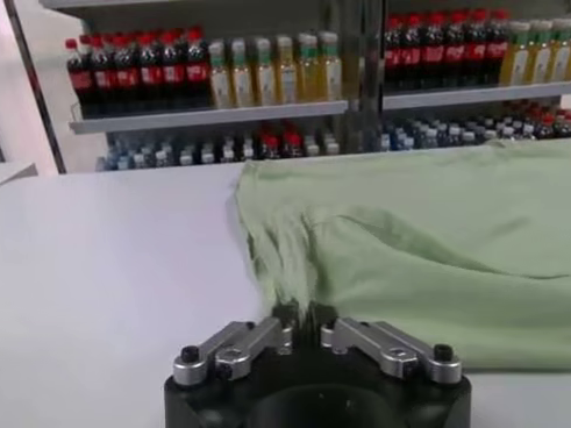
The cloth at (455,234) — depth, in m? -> Around 0.300 m
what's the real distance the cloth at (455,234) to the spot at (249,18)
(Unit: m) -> Around 1.383 m
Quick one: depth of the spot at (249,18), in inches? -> Around 56.3 in
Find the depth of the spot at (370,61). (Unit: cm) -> Around 112.7 cm
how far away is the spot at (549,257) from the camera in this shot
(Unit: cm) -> Around 27.0 cm
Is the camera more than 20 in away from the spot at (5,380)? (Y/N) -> N
